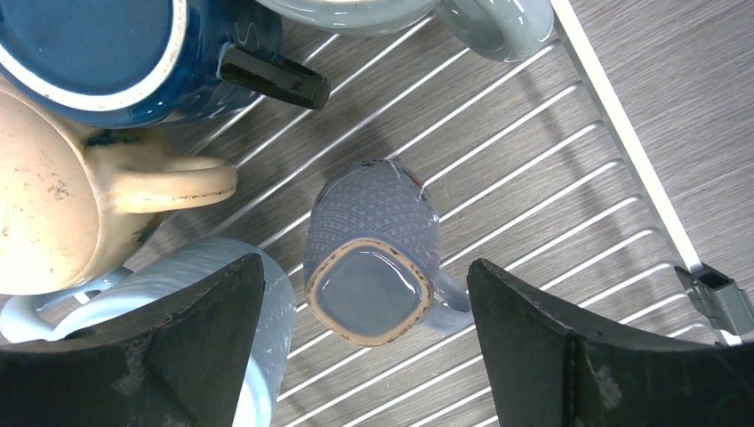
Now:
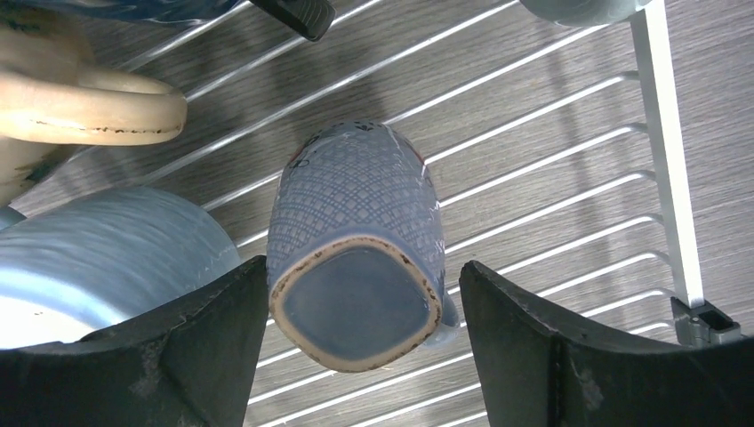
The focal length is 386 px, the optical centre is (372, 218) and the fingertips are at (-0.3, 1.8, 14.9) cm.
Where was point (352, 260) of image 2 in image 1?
[358, 258]
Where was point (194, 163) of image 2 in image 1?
[247, 214]
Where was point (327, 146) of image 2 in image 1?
[340, 183]
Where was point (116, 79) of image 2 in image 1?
[187, 162]
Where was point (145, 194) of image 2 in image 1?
[214, 242]
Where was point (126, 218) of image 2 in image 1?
[204, 259]
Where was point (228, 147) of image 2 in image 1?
[272, 197]
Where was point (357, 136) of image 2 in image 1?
[362, 172]
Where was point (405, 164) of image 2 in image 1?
[398, 186]
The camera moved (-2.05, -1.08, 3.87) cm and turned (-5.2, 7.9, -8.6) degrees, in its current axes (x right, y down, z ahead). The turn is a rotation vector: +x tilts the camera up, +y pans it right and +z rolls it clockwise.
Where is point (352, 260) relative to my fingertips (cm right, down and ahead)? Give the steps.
Match in image 1: (358, 258)
Lens distortion: small
Without the rotation = (358, 258) rotated by (5.2, -7.9, 8.6) degrees = (301, 217)
Shift in x = 301 - 352 = -51 px
Pixels from centre = 301 - 372 = -71 px
Depth = (focal length * move right - pixels from centre * move ahead) / shift = (386 * (-2.05) - (-71) * 3.87) / (-51) = (-791.3 - (-274.77)) / (-51) = -516.53 / (-51) = 10.1 cm
Right of the camera = (x - centre x) * depth / focal length = (352 - 372) * 10.1 / 386 = -0.5 cm
Down from the camera = (y - centre y) * depth / focal length = (260 - 218) * 10.1 / 386 = 1.1 cm
Offset = (right, down, depth) - fingertips = (-0.5, 1.1, 10.1) - (-0.3, 1.8, 14.9) = (-0.2, -0.7, -4.8) cm
Is that point where the fingertips would close? no
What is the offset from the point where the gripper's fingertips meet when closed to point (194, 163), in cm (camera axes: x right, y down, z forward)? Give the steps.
Match in image 1: (247, 214)
Lens distortion: small
Without the rotation = (247, 214) rotated by (5.2, -7.9, 8.6) degrees = (189, 154)
Shift in y = 154 - 163 = -9 px, too small to triangulate
Estimated depth ≈ 22.0 cm
Right of the camera = (x - centre x) * depth / focal length = (194 - 372) * 22.0 / 386 = -10.1 cm
Down from the camera = (y - centre y) * depth / focal length = (163 - 218) * 22.0 / 386 = -3.1 cm
Offset = (right, down, depth) - fingertips = (-10.1, -3.1, 22.0) - (-0.3, 1.8, 14.9) = (-9.8, -4.9, 7.1) cm
Is that point where the fingertips would close? no
